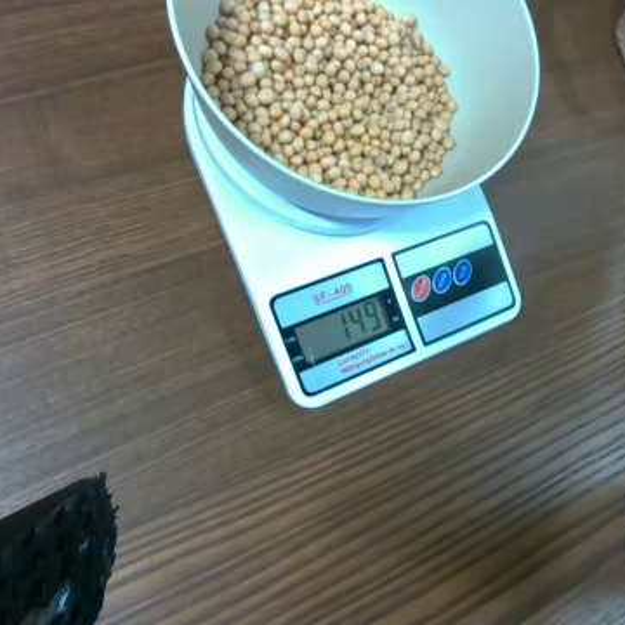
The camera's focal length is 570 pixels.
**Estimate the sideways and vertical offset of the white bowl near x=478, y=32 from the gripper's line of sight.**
right by 0.048 m, up by 0.076 m

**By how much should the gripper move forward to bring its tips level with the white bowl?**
0.260 m

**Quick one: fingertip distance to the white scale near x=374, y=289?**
0.219 m

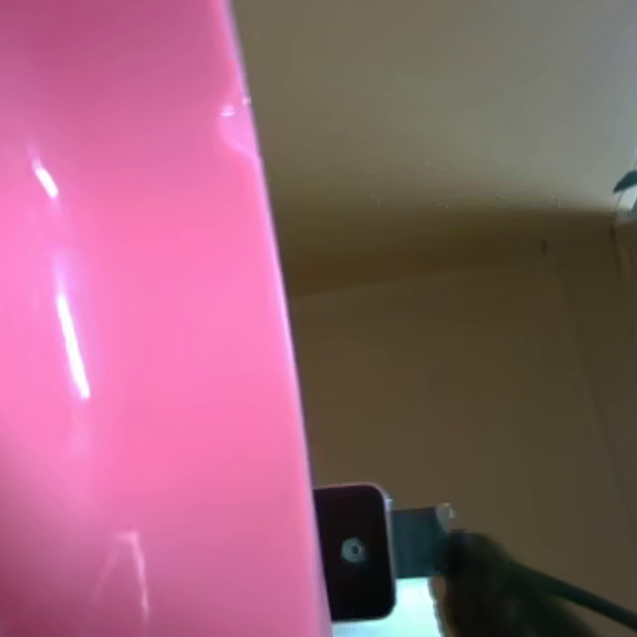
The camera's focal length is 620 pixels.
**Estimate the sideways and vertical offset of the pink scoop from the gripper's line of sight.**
left by 0.039 m, up by 0.018 m

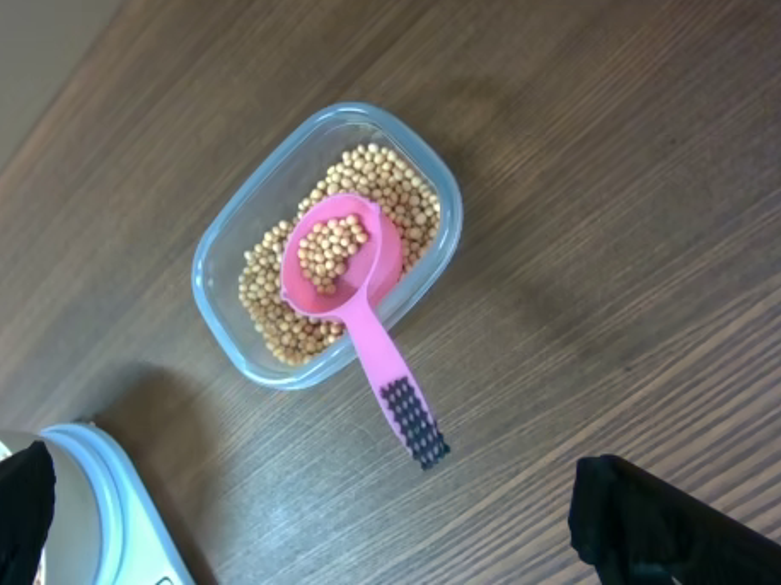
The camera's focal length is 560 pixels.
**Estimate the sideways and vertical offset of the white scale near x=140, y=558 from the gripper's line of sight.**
left by 0.133 m, down by 0.281 m

